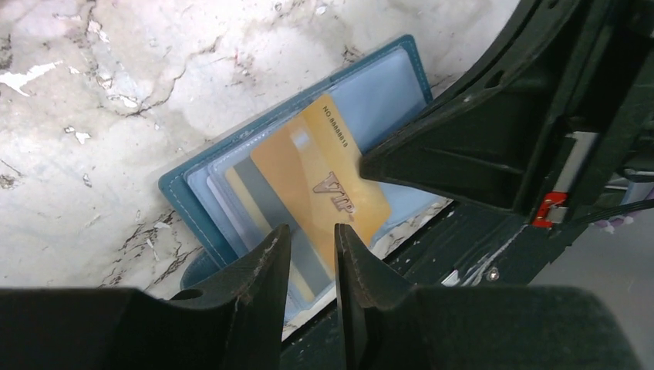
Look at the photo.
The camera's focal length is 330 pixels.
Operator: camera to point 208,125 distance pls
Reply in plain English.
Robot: Close to 15.8 cm.
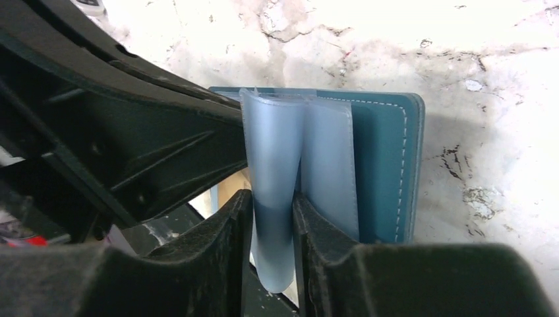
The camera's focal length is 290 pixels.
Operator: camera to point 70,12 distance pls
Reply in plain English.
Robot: Close to 11.1 cm.
